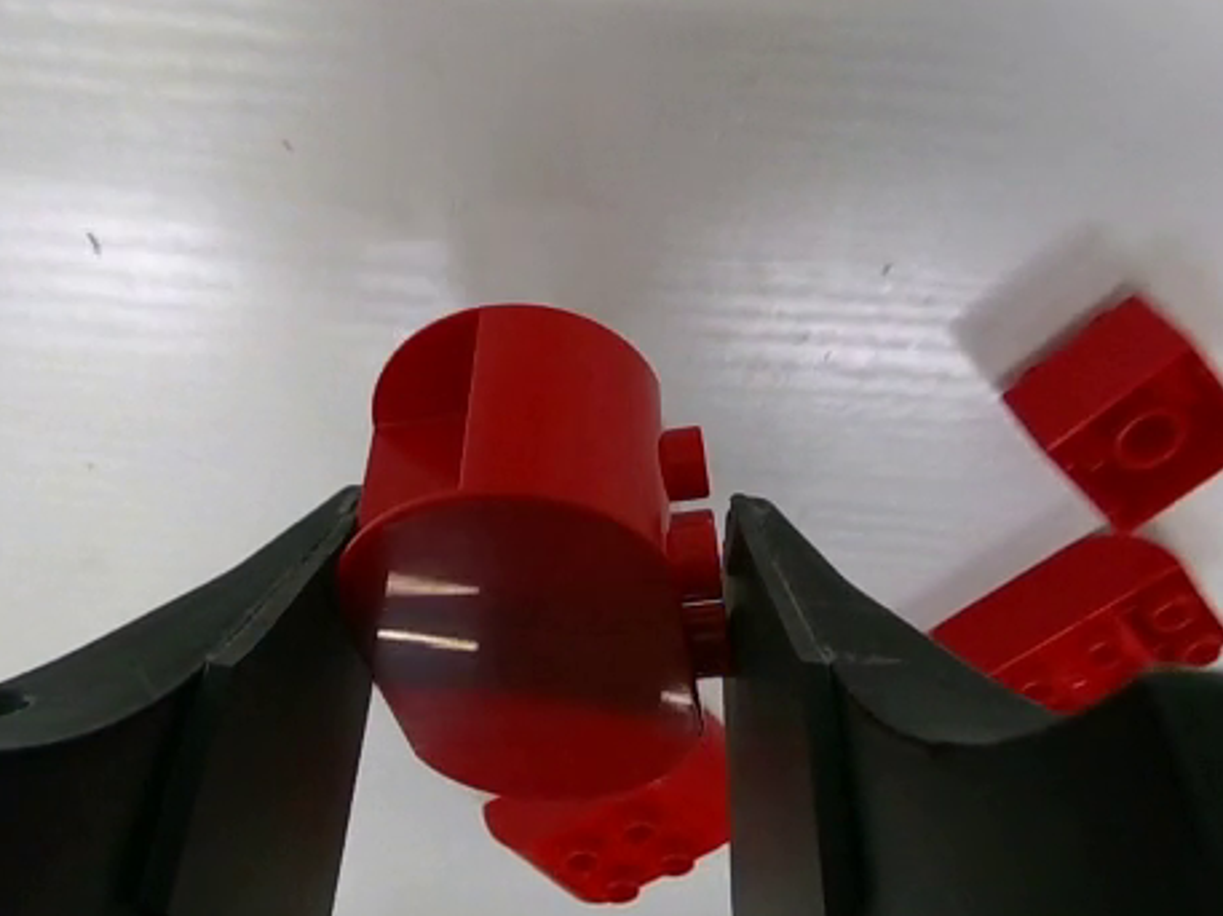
How far does the camera sit from the red lego near (1125, 405)?
=> 19 cm
Quick one: is the red lego near (1125, 405) under 5.1 cm wide? Answer yes or no.
=> Yes
